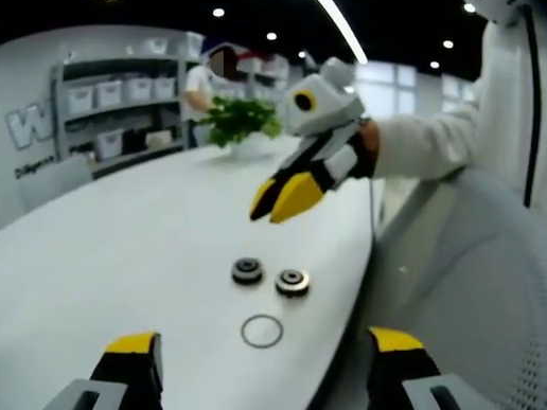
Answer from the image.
the spot at x=257, y=330 ↔ the spot at x=279, y=92 distance (centimeters) = 473.1
additional distance the spot at x=279, y=92 beyond the spot at x=164, y=86 (centimeters) = 224.7
true distance the spot at x=240, y=110 to the spot at x=151, y=322 (centimeters) = 85.3
the spot at x=240, y=110/the spot at x=257, y=330 farther from lens = spot at x=240, y=110
the spot at x=380, y=218 depth (centimeters) = 45.3
